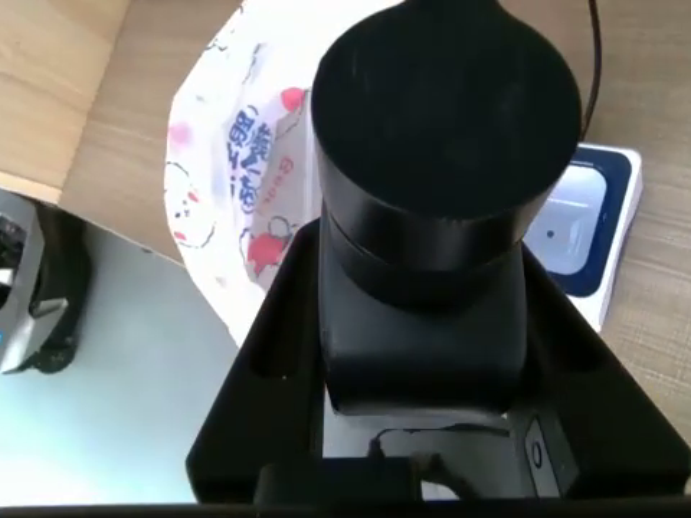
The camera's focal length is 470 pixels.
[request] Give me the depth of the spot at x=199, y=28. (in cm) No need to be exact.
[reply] Roughly 56 centimetres
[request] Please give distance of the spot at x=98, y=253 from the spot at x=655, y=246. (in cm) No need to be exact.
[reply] Roughly 179 centimetres
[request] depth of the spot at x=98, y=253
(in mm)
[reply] Roughly 1720 millimetres
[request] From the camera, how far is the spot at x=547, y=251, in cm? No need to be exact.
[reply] Roughly 30 centimetres
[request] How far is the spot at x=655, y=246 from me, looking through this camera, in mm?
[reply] Roughly 310 millimetres
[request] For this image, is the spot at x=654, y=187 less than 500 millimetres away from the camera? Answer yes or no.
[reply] Yes
